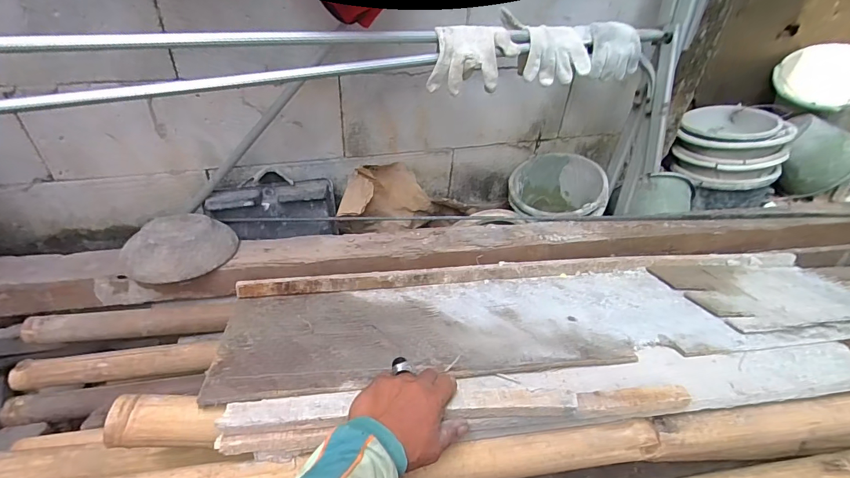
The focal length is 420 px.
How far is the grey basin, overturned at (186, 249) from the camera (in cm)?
82.7
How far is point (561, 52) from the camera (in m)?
0.795
